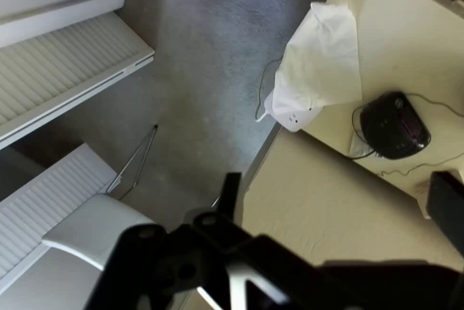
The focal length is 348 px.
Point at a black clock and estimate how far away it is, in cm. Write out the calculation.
Pixel: (395, 124)
Edges: (373, 100), (410, 156)
Span in the image = √((410 - 373)² + (156 - 100)²) = 67 px
Real span ≈ 12.9 cm
Depth = focal length × real span / span in the image = 348 × 12.9 / 67 = 67.0 cm
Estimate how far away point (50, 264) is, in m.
2.03
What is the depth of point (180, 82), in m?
1.71
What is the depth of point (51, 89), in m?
1.25
